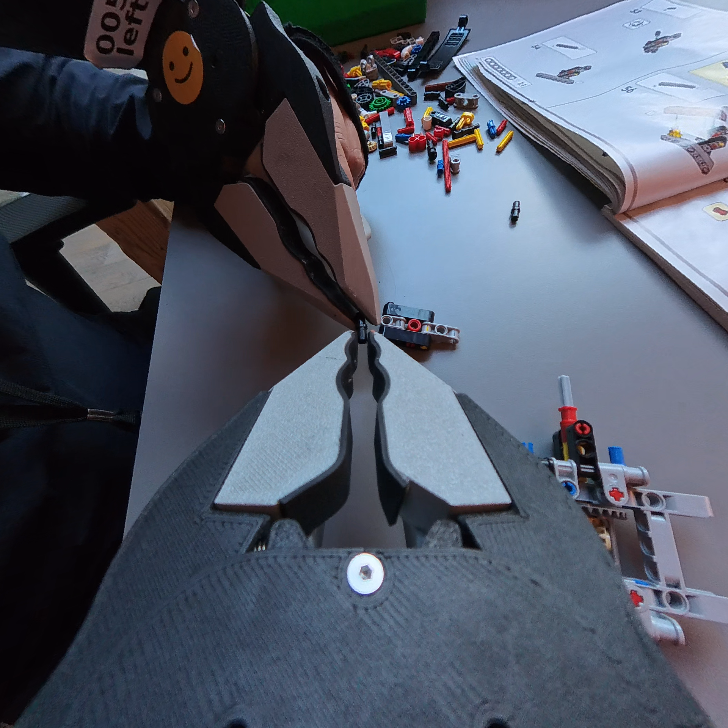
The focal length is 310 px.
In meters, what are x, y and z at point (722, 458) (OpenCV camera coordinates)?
(0.159, 0.042, 0.136)

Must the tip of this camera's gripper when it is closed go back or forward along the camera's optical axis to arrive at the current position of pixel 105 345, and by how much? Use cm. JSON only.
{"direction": "forward", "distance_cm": 13.4}

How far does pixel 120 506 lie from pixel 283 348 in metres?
0.189

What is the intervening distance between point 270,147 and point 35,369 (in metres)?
0.226

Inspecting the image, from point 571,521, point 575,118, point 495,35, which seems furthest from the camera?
point 495,35

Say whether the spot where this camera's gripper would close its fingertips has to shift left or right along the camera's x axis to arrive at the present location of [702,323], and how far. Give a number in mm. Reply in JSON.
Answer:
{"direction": "right", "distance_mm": 181}

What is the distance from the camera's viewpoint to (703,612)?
0.104 meters

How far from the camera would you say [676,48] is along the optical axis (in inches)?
9.95

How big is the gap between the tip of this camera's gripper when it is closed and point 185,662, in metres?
0.126

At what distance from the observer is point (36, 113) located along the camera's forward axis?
23.8 cm

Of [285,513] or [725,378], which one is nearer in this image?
[285,513]

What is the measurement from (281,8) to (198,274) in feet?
1.180

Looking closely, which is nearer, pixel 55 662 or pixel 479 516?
pixel 479 516

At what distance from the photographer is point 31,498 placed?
0.637 ft

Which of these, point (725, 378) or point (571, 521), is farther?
point (725, 378)

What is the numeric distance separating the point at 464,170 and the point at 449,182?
0.077ft

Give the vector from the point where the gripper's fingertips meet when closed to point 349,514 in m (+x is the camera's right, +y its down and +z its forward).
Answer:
(-0.007, 0.089, 0.000)

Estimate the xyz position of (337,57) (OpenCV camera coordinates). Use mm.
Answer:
(-32, -373, 372)

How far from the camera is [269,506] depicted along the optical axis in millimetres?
64

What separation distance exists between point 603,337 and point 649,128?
0.498 feet

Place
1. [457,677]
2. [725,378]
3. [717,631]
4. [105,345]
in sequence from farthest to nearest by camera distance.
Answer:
[105,345], [725,378], [717,631], [457,677]

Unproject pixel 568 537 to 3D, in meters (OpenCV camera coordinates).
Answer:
(0.040, 0.033, 0.059)

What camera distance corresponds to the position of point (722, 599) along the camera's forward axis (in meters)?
0.104

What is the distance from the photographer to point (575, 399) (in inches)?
6.22

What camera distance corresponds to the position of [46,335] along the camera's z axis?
0.235m

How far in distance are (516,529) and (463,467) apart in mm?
16

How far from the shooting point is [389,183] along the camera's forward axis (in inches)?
10.22
